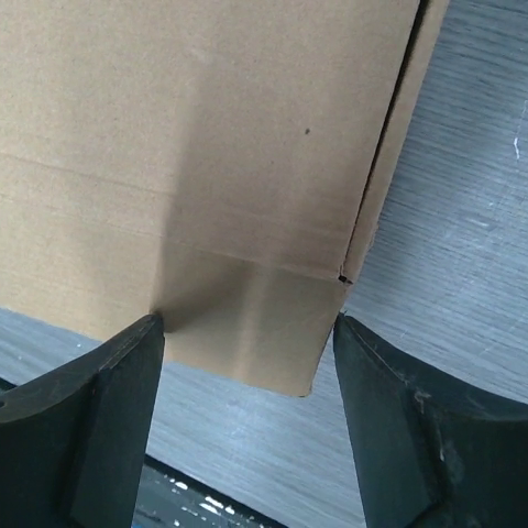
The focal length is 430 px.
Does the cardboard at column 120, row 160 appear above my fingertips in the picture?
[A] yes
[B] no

A

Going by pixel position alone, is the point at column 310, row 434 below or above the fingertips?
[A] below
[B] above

A

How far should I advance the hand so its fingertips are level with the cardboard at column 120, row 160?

1.1 inches.

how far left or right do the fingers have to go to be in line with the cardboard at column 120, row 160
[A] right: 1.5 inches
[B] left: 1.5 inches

B

